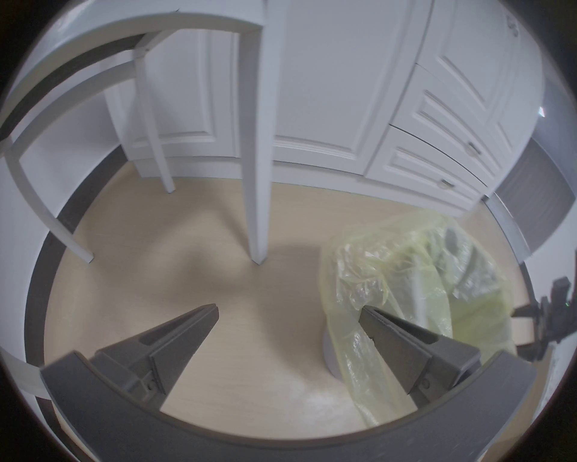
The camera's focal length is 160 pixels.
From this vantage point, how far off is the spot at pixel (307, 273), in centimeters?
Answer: 33.3 centimeters or so.
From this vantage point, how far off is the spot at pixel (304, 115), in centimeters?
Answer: 32.3 centimeters or so.
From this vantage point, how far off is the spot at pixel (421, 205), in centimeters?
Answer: 57.1 centimeters or so.
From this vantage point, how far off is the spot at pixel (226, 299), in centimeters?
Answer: 27.3 centimeters or so.
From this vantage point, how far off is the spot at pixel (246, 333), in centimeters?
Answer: 24.4 centimeters or so.
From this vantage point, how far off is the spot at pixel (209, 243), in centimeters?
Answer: 33.8 centimeters or so.
